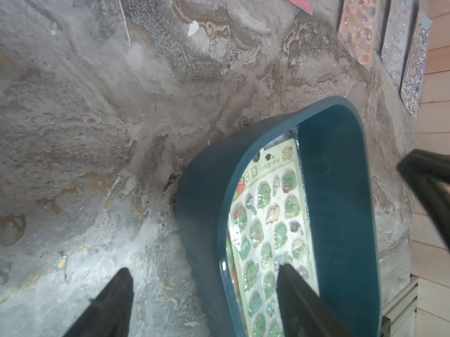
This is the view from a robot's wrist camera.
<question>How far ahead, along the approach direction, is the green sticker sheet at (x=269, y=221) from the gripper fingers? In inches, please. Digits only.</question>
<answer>2.9</answer>
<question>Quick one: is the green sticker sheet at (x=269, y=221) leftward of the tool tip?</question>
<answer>no</answer>
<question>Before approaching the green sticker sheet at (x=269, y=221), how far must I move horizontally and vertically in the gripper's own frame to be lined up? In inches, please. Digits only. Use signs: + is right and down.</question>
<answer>2.0, 1.7</answer>
